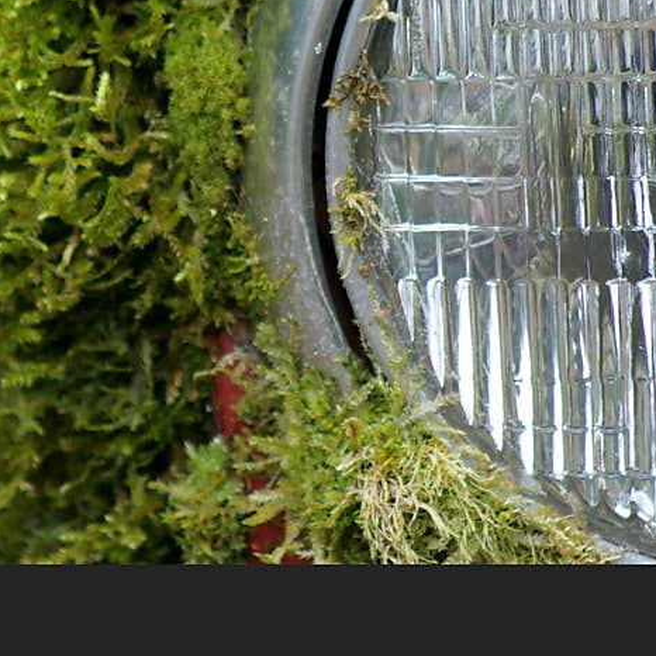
How far away from the viewer does the moss clump located at (x=380, y=480) sit? A rough figure will do. Write numbers in words.

Thirty-two centimetres.

Looking at this picture, how long is the moss clump located at (x=380, y=480)? A rough figure will do. Write numbers in words.

Eight centimetres.

